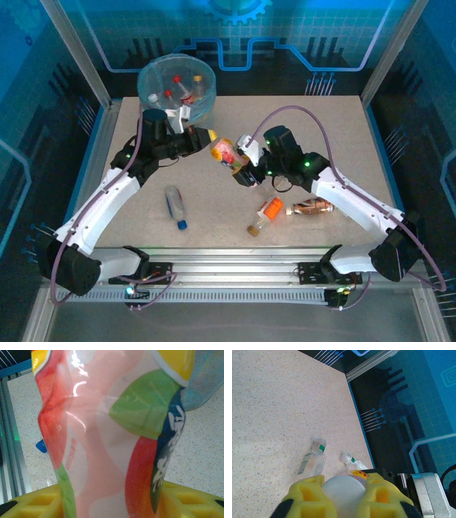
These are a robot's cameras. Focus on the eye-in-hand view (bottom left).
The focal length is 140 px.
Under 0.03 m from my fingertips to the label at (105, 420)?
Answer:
No.
